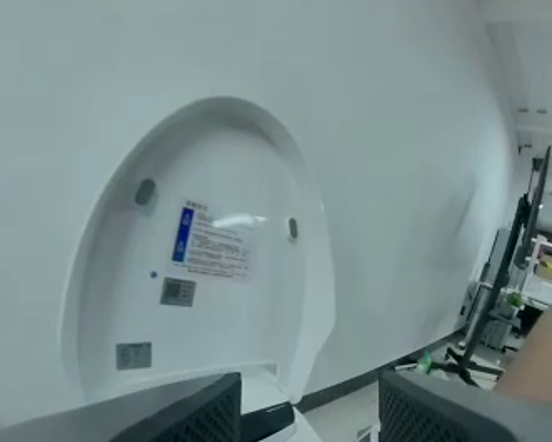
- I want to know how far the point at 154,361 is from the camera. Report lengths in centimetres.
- 34.9 centimetres
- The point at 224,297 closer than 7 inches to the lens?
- no
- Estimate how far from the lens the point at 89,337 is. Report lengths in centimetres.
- 29.2 centimetres
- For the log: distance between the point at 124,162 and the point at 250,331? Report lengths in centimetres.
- 35.5 centimetres
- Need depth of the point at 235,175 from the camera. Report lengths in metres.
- 0.434 metres
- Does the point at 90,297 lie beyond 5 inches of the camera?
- yes
